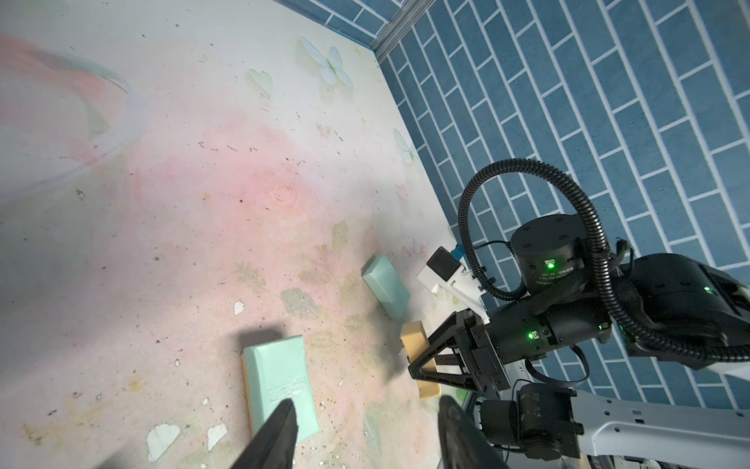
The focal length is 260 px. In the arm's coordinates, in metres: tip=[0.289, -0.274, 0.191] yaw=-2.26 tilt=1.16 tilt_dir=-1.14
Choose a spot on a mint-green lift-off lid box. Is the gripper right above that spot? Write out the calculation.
Mint-green lift-off lid box: pixel (277, 378)
Spot straight below the gripper: (207, 404)
Offset right in the picture: about 0.041 m
Offset up in the picture: about 0.017 m
Picture right, in the arm's axes = (cos(yaw), sin(yaw)) = (cos(-2.26), sin(-2.26)) = (-0.636, -0.772)
Picture up, in the arm's axes = (-sin(yaw), cos(yaw)) = (0.772, -0.636)
Move = offset right * picture right + offset up * picture up = 0.041 * (-0.636, -0.772) + 0.017 * (0.772, -0.636) = (-0.013, -0.042) m
Goal = tip + move = (0.289, -0.274) + (-0.013, -0.042) = (0.276, -0.316) m
Distance to move = sqrt((-0.013)^2 + (-0.042)^2) = 0.044 m
Lined up (within 0.02 m)? 0.044 >= 0.02, so no
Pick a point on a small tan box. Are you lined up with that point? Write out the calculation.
Small tan box: pixel (415, 342)
Spot straight below the gripper: (207, 404)
Offset right in the picture: about 0.195 m
Offset up in the picture: about 0.059 m
Picture right, in the arm's axes = (cos(yaw), sin(yaw)) = (cos(-2.26), sin(-2.26)) = (-0.636, -0.772)
Picture up, in the arm's axes = (-sin(yaw), cos(yaw)) = (0.772, -0.636)
Move = offset right * picture right + offset up * picture up = 0.195 * (-0.636, -0.772) + 0.059 * (0.772, -0.636) = (-0.078, -0.188) m
Goal = tip + move = (0.289, -0.274) + (-0.078, -0.188) = (0.211, -0.462) m
Distance to move = sqrt((-0.078)^2 + (-0.188)^2) = 0.204 m
Lined up (within 0.02 m)? 0.204 >= 0.02, so no
